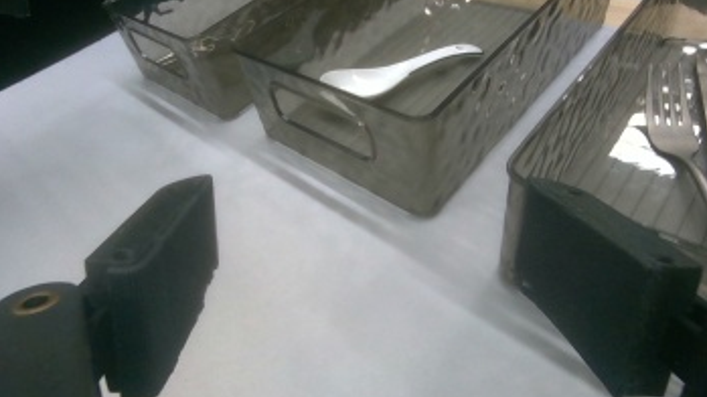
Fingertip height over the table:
4.9in
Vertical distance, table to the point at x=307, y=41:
1.8in
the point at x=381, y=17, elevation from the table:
0.9in
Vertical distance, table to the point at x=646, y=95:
0.0in
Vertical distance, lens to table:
8.2in
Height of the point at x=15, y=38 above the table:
0.7in
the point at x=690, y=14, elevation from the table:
0.8in
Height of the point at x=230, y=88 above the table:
1.0in
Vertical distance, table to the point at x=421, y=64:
0.6in
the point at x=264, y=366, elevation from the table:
0.0in
